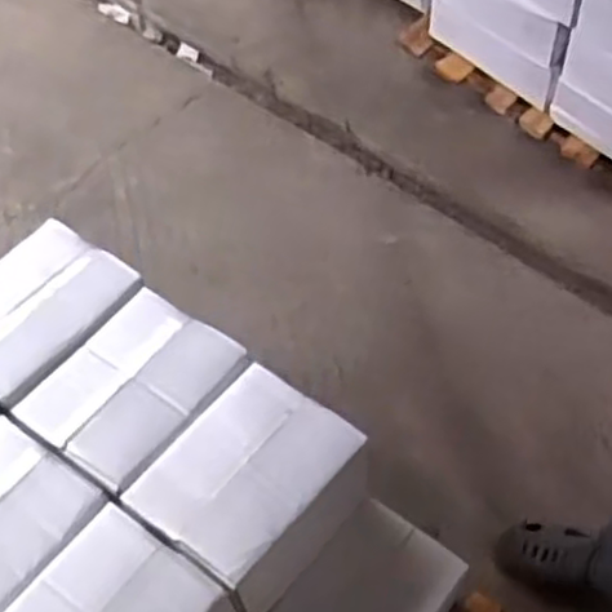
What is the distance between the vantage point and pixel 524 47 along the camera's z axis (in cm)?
177.7

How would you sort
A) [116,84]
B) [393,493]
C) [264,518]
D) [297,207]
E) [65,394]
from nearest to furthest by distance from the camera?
[264,518], [65,394], [393,493], [297,207], [116,84]

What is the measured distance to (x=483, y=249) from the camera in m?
1.79

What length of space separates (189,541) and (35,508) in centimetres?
17.4

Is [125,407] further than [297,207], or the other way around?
[297,207]

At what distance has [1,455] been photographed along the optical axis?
1.09m

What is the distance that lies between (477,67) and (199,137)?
1.911 ft

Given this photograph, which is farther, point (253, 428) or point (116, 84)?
point (116, 84)

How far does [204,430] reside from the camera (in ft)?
3.59

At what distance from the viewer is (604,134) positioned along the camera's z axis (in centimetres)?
174.8

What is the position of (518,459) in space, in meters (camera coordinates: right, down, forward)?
(0.362, 0.261, 1.553)

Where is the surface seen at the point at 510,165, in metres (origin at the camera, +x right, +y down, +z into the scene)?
(0.415, -0.284, 1.862)

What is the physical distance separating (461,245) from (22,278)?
2.866 feet

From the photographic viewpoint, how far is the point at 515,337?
1694 mm

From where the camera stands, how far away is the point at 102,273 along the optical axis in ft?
4.04

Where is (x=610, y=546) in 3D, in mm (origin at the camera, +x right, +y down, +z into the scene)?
(436, 347, 1290)

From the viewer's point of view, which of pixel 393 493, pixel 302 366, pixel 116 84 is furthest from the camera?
pixel 116 84

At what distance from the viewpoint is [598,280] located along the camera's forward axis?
5.765ft

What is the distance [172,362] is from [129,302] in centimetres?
10.5

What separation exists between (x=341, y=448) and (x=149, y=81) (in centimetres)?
125.2

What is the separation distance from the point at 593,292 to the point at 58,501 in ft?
3.60

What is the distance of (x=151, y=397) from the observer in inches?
44.16

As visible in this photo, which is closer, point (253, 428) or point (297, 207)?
point (253, 428)
